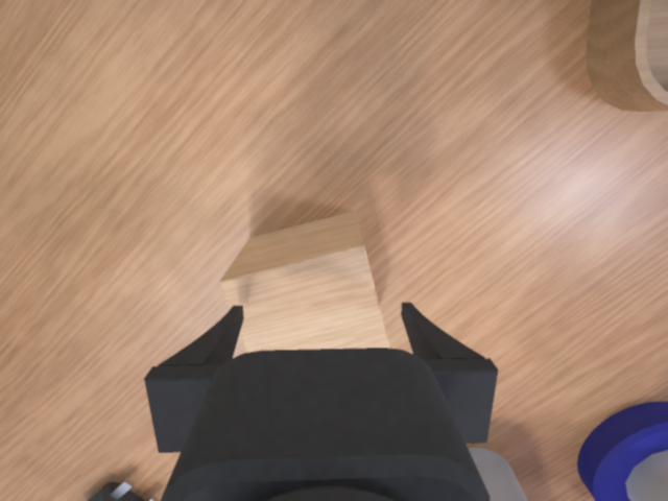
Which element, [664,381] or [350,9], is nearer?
[350,9]

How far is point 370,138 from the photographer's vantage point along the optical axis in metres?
0.19

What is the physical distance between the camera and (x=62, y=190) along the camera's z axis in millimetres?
202

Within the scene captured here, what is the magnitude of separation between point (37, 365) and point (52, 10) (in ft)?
0.66

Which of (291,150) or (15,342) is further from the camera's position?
(15,342)

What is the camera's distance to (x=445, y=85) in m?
0.19

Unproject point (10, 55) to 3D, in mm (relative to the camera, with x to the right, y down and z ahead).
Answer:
(-154, -93, 181)

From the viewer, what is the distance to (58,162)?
19.7 cm

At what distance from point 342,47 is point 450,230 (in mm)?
109

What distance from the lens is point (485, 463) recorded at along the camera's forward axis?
0.25 meters

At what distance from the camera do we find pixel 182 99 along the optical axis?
0.616ft

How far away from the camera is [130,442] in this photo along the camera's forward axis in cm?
25.8

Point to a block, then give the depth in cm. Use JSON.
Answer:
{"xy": [306, 288], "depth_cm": 15.5}

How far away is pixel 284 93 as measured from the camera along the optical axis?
0.19 m

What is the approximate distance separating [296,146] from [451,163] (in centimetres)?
8.1

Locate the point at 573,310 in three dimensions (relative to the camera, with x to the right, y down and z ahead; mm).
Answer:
(143, 36, 227)

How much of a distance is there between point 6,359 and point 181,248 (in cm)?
13.9

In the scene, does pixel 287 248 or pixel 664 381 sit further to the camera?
pixel 664 381
